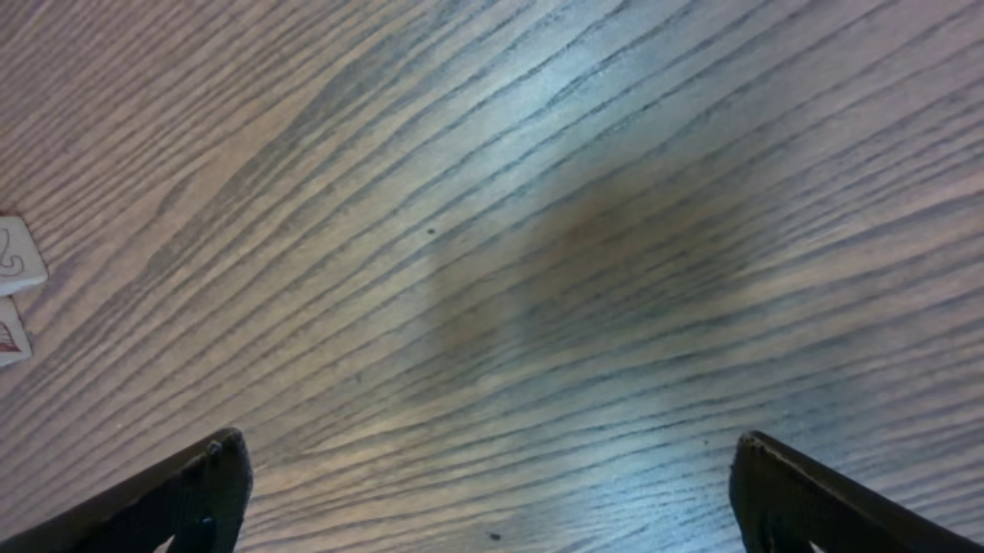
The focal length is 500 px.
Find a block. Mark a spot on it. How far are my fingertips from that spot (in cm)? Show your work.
Where the fingertips would meet: at (486, 457), depth ≈ 9.5 cm
Block: at (33, 271), depth ≈ 21.3 cm
Forward = object depth − fingertip depth = 21.3 − 9.5 = 11.8 cm
Right of the fingertips ≈ -19.6 cm
Down from the fingertips ≈ -3.6 cm
Total distance = √(forward² + right² + down²) = √(11.8² + (-19.6)² + (-3.6)²) = 23.2 cm
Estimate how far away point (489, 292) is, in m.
0.174
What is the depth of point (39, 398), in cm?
23.6
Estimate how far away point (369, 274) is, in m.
0.182
